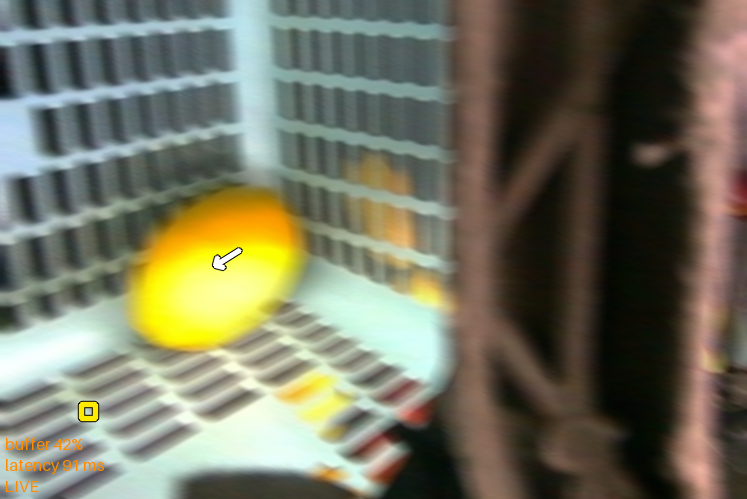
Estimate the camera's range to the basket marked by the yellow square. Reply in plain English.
The range from the camera to the basket marked by the yellow square is 26.8 cm.
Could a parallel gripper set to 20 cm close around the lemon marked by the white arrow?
Yes.
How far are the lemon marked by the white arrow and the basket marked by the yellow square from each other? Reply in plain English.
The Euclidean distance from the lemon marked by the white arrow to the basket marked by the yellow square measures 7.5 cm.
